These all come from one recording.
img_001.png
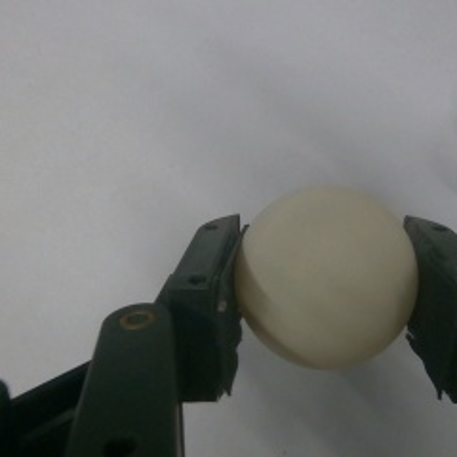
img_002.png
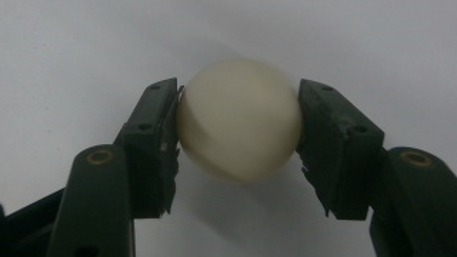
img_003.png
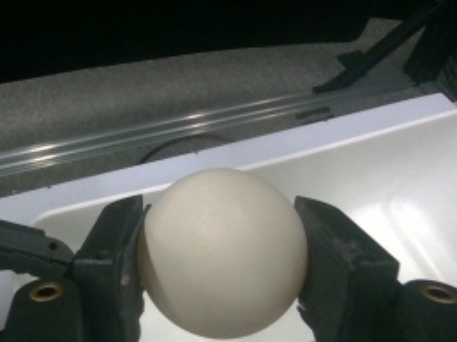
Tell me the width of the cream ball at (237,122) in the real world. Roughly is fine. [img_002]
4 centimetres
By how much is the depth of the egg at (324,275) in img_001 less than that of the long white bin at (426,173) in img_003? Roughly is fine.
18 centimetres
